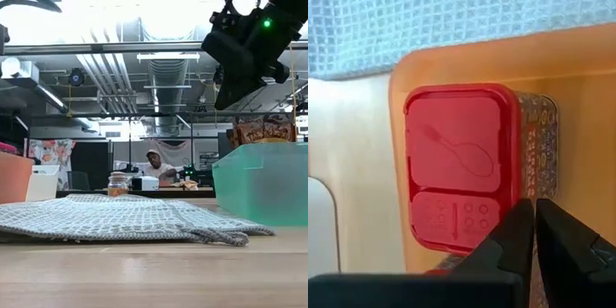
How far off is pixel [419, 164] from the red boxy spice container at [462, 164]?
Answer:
0.7 inches
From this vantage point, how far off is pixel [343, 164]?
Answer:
10.2 inches
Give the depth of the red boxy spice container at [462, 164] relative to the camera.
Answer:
4.5 inches
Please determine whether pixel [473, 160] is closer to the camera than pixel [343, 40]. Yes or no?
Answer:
yes
